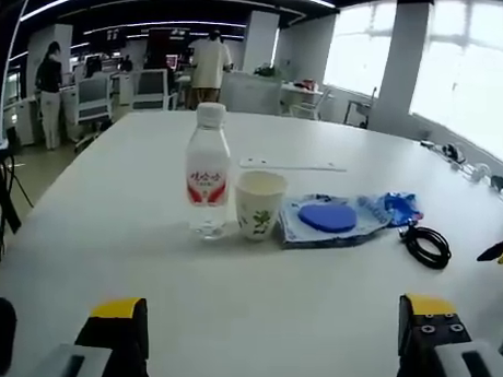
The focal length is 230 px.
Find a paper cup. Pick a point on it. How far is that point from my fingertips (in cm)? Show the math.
Where the fingertips would meet: at (268, 287), depth ≈ 12.4 cm
Paper cup: at (259, 184), depth ≈ 32.5 cm
Forward = object depth − fingertip depth = 32.5 − 12.4 = 20.1 cm
Right of the fingertips ≈ -1.7 cm
Down from the fingertips ≈ -7.1 cm
Total distance = √(forward² + right² + down²) = √(20.1² + (-1.7)² + (-7.1)²) = 21.4 cm
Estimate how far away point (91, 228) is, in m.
0.268
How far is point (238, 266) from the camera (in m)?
0.277
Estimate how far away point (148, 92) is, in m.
2.109
